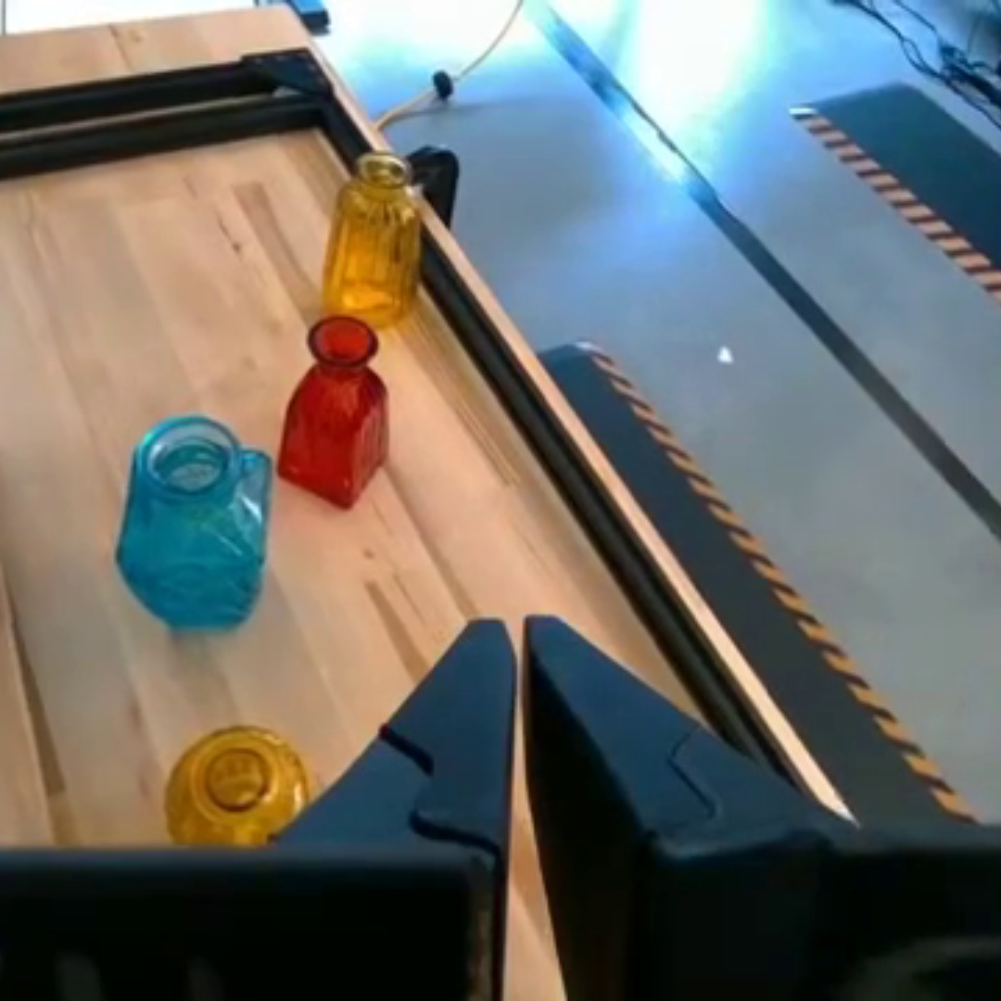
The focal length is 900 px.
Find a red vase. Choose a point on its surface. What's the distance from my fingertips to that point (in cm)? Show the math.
Where the fingertips would meet: at (517, 655), depth ~ 10.9 cm
Red vase: at (335, 429), depth ~ 49.8 cm
Forward = object depth - fingertip depth = 49.8 - 10.9 = 38.9 cm
Right of the fingertips ~ -6.3 cm
Down from the fingertips ~ -5.8 cm
Total distance = sqrt(forward**2 + right**2 + down**2) = sqrt(38.9**2 + (-6.3)**2 + (-5.8)**2) = 39.8 cm
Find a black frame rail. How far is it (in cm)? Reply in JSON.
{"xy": [26, 134], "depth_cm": 67.4}
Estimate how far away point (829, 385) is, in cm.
190.6
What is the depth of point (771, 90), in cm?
254.0
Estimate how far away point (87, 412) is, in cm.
55.3
